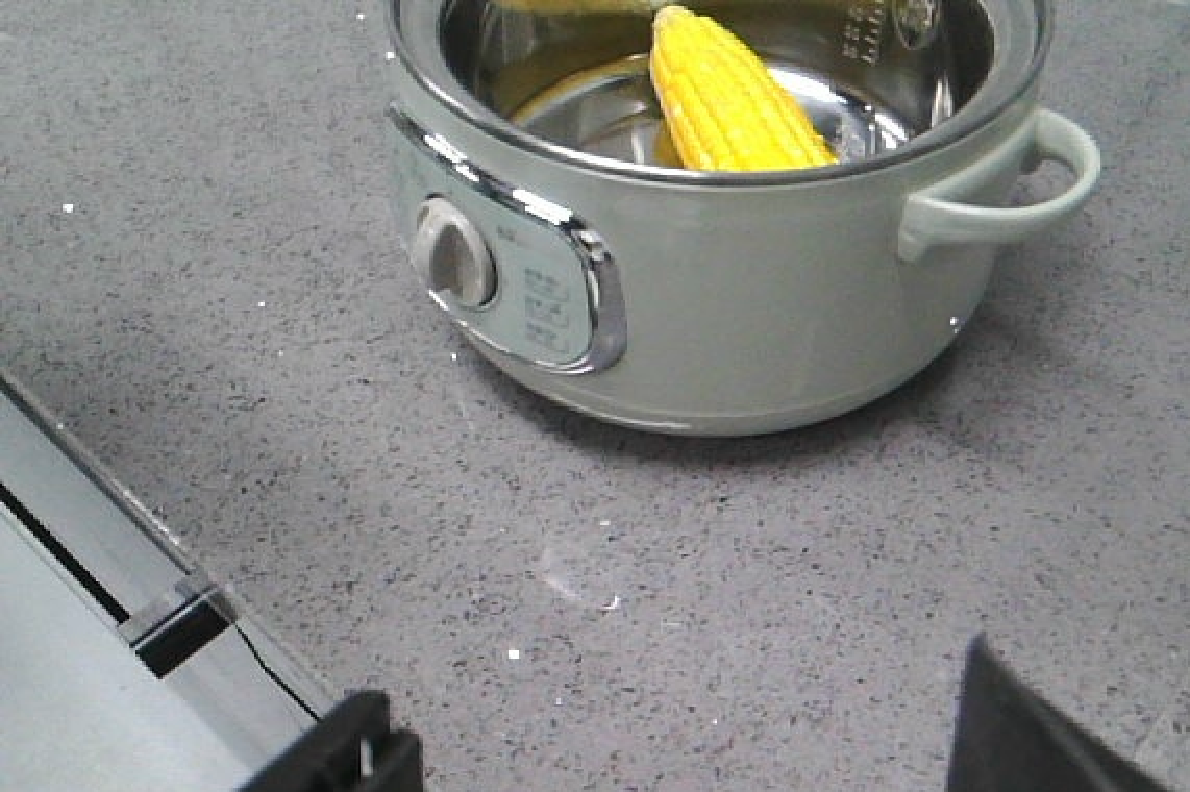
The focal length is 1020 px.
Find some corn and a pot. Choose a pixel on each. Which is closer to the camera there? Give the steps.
Corn: pixel (734, 119), depth ≈ 39.5 cm
Pot: pixel (659, 297), depth ≈ 33.2 cm
Comparison: 33.2 < 39.5
Closer to the camera: pot
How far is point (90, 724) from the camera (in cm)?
115.5
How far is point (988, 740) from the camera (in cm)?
10.3
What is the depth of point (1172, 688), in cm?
35.1
